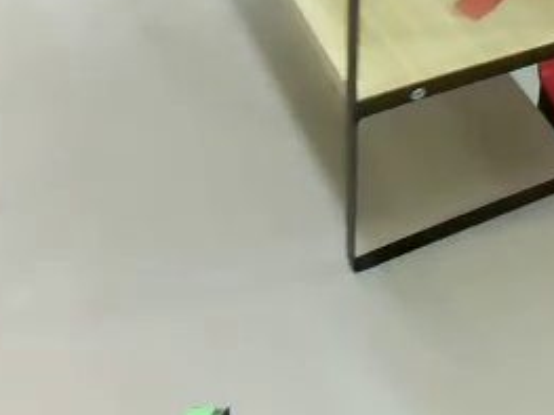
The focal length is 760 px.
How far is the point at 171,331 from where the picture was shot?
504 millimetres

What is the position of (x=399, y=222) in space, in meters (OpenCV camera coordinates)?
(0.087, 0.011, 0.542)

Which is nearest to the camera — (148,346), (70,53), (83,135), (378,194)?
(148,346)

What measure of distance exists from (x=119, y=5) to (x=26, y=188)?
0.224 meters

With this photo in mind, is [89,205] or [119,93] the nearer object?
[89,205]

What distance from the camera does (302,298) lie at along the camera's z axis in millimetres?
511

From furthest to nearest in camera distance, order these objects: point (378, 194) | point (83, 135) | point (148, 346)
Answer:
point (83, 135)
point (378, 194)
point (148, 346)

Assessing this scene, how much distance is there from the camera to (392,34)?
0.422m

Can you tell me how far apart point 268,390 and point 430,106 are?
27.3cm

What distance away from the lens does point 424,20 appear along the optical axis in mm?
429

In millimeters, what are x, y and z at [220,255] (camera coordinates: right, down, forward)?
(-41, 34, 535)

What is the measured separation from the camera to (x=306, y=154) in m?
0.585

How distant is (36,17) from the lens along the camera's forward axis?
0.713m

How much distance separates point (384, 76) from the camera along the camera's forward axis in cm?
40.3

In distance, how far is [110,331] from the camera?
50.7 cm

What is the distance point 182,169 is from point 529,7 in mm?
288

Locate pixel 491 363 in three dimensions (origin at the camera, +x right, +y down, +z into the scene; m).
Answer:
(0.137, 0.102, 0.470)

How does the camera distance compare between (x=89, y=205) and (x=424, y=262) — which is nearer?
(x=424, y=262)

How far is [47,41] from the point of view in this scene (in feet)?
2.261

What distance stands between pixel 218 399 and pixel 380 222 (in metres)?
0.173

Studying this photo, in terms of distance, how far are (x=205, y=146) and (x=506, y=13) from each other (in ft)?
0.869

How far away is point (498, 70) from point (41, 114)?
396 millimetres

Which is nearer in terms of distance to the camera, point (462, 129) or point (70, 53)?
point (462, 129)
